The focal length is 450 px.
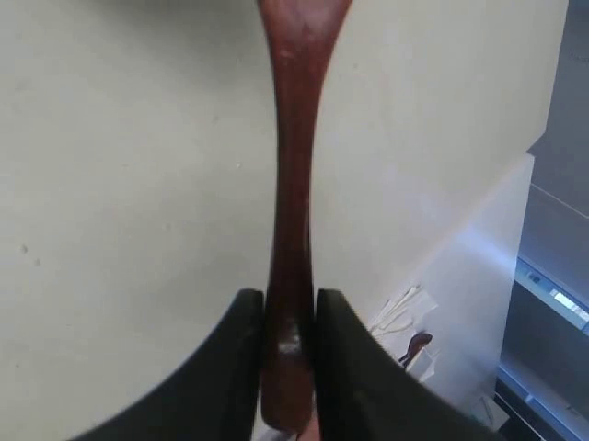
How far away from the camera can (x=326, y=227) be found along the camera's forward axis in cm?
34.9

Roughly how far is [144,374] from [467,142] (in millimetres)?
332

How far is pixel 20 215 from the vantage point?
0.191 meters

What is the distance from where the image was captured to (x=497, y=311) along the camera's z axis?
974mm

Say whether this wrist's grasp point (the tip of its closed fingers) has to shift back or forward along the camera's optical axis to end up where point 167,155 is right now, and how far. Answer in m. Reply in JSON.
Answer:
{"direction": "forward", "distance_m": 0.100}

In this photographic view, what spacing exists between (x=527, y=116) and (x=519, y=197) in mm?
173

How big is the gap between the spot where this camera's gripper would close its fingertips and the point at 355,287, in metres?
0.333

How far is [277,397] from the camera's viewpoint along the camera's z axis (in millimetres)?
109

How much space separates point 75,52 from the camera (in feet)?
0.551

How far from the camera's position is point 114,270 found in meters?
0.240

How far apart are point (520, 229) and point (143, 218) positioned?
64.1 cm

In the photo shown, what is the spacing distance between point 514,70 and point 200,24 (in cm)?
31.4

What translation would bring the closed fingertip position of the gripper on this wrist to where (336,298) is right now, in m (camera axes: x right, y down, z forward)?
(0.011, -0.008, -0.011)

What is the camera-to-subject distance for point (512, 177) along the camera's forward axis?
553 millimetres

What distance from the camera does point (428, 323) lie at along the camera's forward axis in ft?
2.199

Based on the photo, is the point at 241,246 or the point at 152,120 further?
the point at 241,246

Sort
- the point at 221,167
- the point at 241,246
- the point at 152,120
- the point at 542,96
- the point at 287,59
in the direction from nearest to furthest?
the point at 287,59 < the point at 152,120 < the point at 221,167 < the point at 241,246 < the point at 542,96

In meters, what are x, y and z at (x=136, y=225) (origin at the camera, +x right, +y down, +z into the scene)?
(-0.080, 0.013, 0.232)

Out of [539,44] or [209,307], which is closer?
[209,307]

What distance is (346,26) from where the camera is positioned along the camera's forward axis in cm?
24.5

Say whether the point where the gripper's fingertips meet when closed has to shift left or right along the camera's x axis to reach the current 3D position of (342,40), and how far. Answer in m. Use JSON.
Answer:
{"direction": "right", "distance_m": 0.028}

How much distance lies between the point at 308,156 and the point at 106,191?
0.463 feet

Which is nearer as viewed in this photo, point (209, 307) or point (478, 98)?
point (209, 307)

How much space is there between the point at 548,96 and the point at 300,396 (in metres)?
0.485

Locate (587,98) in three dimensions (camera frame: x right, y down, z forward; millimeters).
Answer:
(530, -185, 824)

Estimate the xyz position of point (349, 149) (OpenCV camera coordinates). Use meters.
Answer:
(0.038, -0.036, 0.310)

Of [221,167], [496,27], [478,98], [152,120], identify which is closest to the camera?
[152,120]
